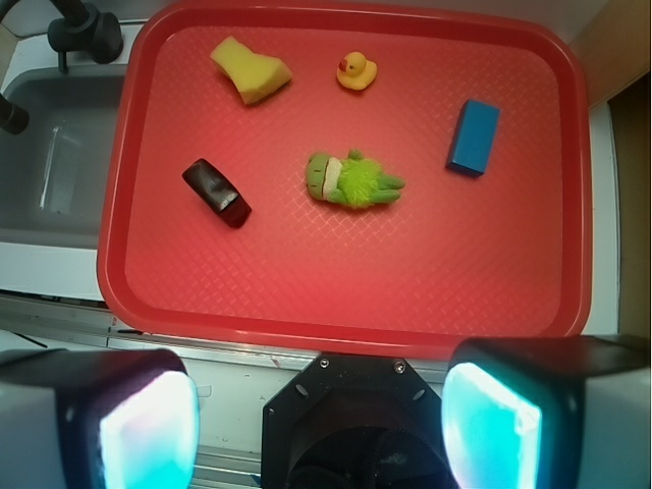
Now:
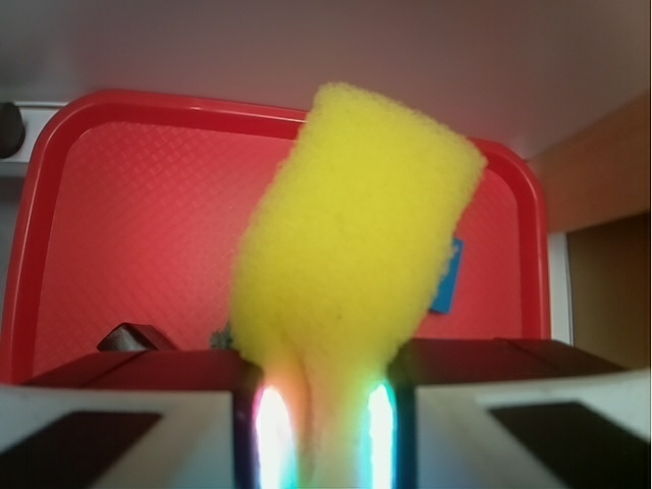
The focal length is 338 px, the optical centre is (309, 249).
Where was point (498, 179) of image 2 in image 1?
[538, 58]
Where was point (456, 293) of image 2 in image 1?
[495, 160]
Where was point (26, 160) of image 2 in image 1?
[126, 61]
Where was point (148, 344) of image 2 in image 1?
[222, 178]
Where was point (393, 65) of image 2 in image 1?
out of view
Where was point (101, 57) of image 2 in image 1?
out of view
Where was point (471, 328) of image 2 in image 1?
[509, 192]
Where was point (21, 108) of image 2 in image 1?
[120, 24]
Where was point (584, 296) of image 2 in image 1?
[629, 170]
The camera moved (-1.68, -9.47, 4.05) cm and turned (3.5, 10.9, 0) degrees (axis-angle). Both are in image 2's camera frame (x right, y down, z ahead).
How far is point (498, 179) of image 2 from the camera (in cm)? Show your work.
Match in image 1: (538, 58)
Lens distortion: too large to triangulate
Depth by eye ≈ 29.3 cm
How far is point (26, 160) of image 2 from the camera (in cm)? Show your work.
Match in image 1: (126, 61)
Lens distortion: too large to triangulate
Depth by eye ≈ 24.4 cm
